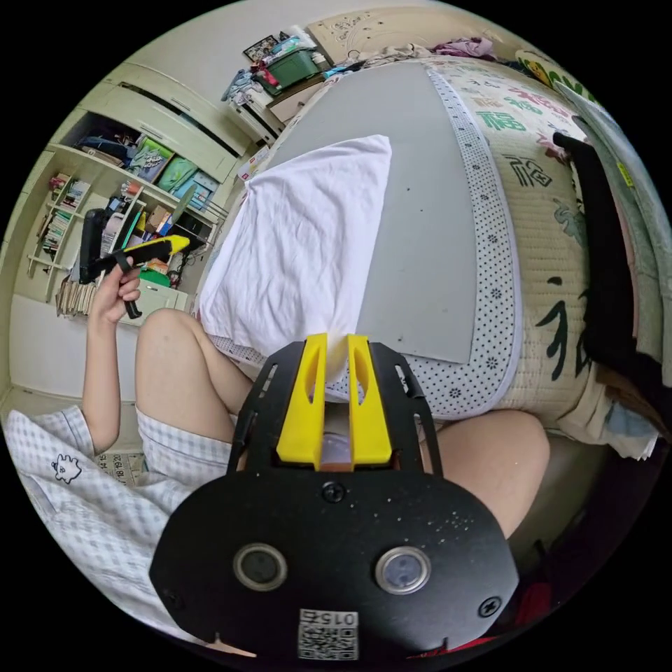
the spot at pixel (497,363) observed depth:
13 cm
which farther the spot at pixel (288,395) or the spot at pixel (259,277):
the spot at pixel (259,277)
closer: the spot at pixel (432,178) or the spot at pixel (246,290):
the spot at pixel (432,178)
distance from the spot at pixel (258,429) to the spot at pixel (497,363):
18 cm
range the spot at pixel (246,290) to the spot at pixel (259,277):
3 cm
